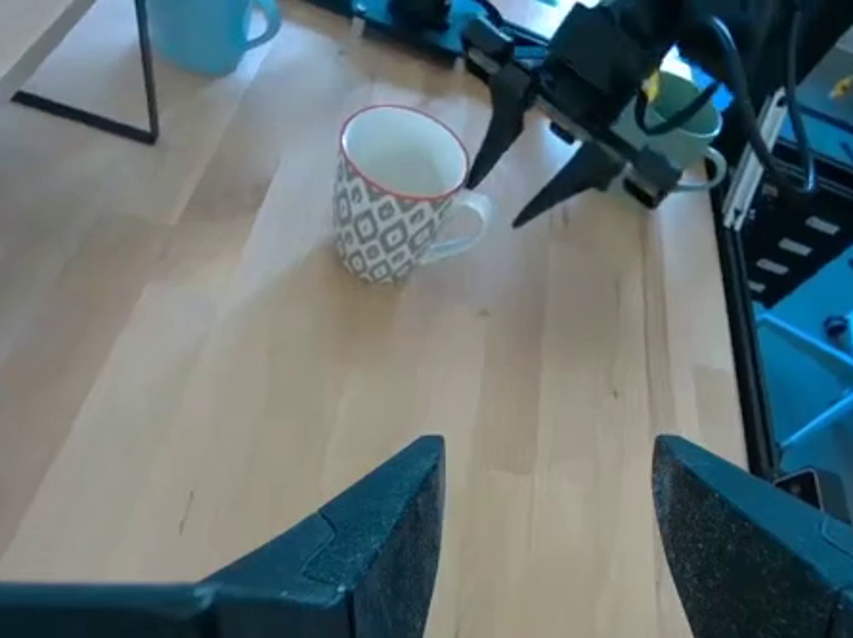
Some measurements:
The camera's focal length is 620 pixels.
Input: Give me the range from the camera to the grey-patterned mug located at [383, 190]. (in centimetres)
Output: 38.0
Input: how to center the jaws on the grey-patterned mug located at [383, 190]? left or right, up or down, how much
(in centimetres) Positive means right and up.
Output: -7.6, +1.9
